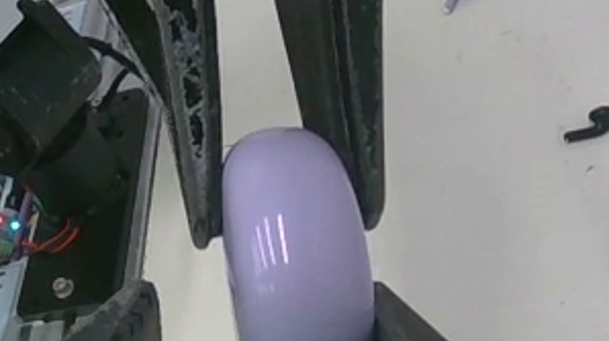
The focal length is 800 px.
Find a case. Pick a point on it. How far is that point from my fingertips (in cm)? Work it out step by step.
Where the fingertips would meet: pixel (256, 296), depth ~ 14.9 cm
Case: pixel (299, 268), depth ~ 11.5 cm
Ahead = object depth - fingertip depth = 11.5 - 14.9 = -3.4 cm
Right of the fingertips ~ 0.6 cm
Down from the fingertips ~ -0.8 cm
Distance = sqrt(ahead**2 + right**2 + down**2) = sqrt((-3.4)**2 + 0.6**2 + (-0.8)**2) = 3.5 cm
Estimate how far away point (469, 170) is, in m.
0.47
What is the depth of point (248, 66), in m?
0.60
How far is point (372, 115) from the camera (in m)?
0.13
